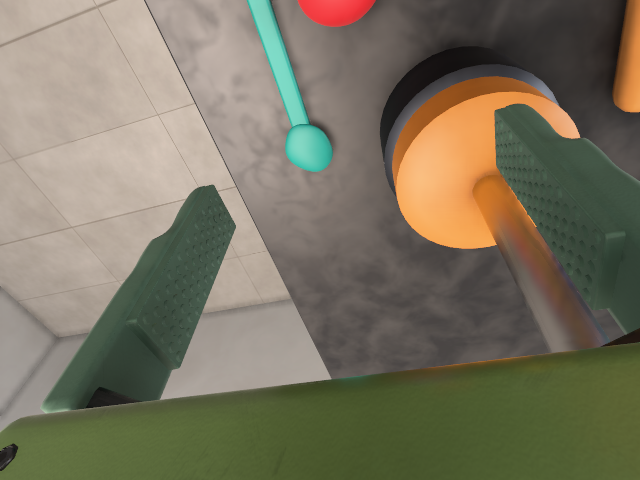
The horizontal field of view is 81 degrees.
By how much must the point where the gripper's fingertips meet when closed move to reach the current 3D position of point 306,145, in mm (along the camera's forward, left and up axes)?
(170, 22, 54)

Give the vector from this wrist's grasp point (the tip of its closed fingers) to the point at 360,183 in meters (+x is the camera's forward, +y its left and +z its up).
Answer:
(0.202, -0.026, 0.027)

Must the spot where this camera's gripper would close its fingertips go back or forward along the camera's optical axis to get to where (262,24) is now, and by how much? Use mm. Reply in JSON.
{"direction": "forward", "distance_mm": 122}

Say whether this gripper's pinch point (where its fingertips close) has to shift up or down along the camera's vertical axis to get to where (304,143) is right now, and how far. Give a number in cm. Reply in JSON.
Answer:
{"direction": "up", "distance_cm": 5.6}

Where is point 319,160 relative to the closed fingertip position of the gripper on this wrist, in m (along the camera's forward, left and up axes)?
(0.178, 0.011, 0.043)

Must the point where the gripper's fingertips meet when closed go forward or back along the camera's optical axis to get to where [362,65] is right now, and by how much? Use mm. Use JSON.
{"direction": "forward", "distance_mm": 140}

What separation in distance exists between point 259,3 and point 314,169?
0.128 metres

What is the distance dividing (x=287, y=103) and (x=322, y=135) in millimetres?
37

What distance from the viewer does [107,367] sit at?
0.088m

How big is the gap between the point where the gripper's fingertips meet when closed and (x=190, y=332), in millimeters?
79

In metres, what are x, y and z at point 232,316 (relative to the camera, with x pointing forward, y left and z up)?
(1.788, 0.416, -0.363)

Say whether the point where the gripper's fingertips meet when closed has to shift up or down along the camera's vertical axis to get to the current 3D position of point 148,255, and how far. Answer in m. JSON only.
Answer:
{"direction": "down", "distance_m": 0.029}

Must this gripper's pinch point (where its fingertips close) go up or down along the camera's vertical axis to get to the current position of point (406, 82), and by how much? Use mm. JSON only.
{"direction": "up", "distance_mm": 90}

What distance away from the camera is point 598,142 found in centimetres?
30.9

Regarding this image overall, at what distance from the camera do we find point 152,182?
1.416 meters

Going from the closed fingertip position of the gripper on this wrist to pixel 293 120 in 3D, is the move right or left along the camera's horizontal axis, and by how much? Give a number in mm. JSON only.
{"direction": "left", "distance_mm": 33}

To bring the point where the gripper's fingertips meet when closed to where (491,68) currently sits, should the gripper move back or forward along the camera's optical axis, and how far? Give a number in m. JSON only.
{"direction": "forward", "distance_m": 0.087}

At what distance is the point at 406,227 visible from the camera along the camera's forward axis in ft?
1.224

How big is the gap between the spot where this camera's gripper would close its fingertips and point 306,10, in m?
0.148
